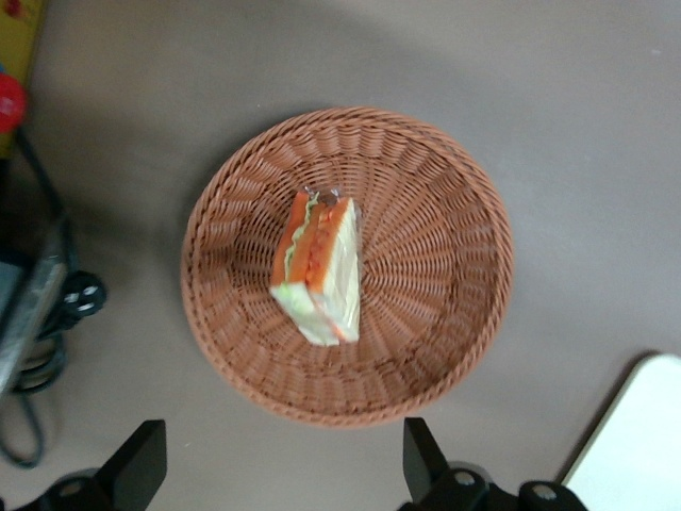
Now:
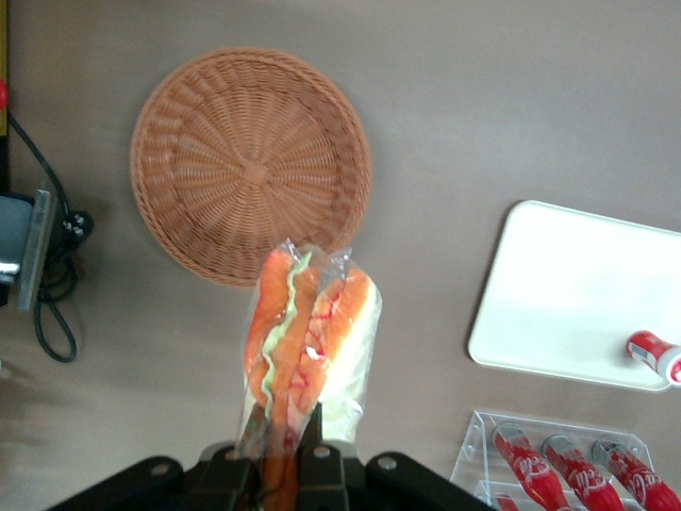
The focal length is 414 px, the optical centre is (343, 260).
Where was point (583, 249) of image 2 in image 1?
out of view
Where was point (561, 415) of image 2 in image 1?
out of view
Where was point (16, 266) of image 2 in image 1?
out of view
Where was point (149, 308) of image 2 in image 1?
[158, 411]
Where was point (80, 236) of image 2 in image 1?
[84, 312]
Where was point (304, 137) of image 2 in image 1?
[423, 235]
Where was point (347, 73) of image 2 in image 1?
[492, 162]
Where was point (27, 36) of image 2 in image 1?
[72, 27]
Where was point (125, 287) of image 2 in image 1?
[131, 381]
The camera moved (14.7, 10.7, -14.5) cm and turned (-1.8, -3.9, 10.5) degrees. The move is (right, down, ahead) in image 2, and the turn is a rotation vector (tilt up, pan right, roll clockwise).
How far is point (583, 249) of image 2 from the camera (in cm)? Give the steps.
In image 1: out of view, so can't triangulate
Depth by eye ≈ 62.3 cm
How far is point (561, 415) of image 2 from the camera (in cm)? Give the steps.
In image 1: out of view, so can't triangulate
Depth by eye ≈ 70.1 cm
